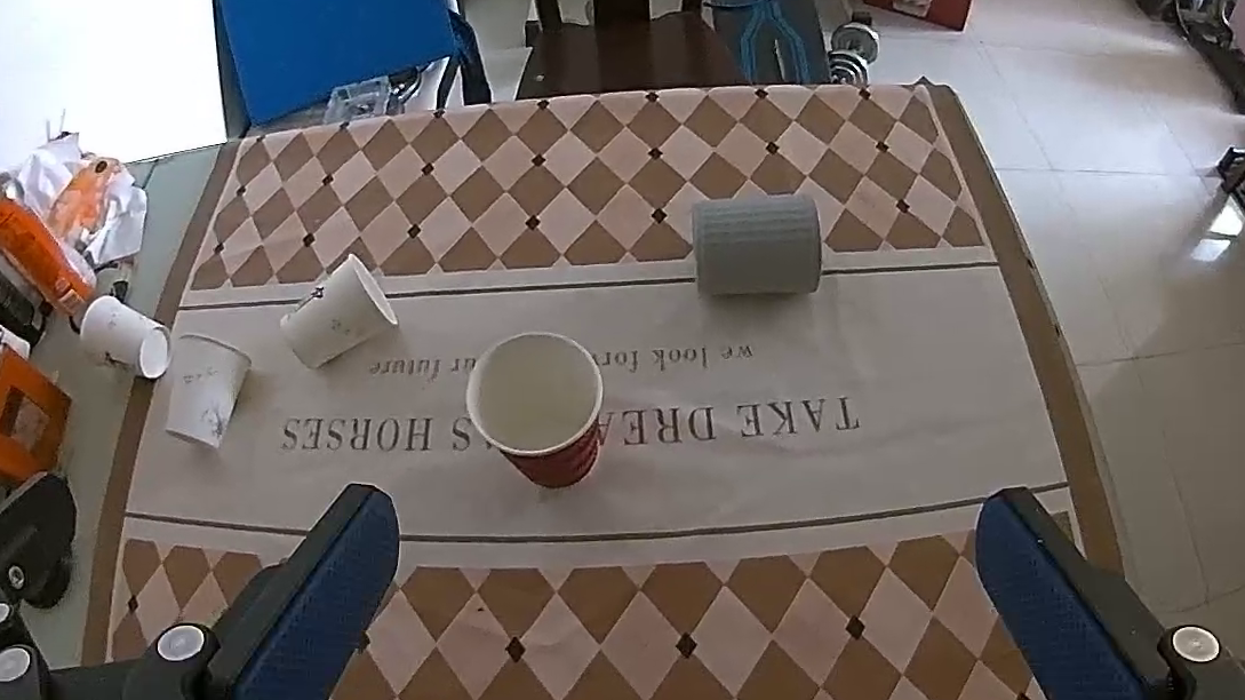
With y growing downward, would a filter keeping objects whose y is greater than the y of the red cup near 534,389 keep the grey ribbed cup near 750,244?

no

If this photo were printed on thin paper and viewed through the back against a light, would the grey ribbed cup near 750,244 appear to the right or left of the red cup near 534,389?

left

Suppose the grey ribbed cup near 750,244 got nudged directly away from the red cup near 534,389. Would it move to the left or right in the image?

right

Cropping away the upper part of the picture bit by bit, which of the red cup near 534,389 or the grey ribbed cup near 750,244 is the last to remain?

the red cup

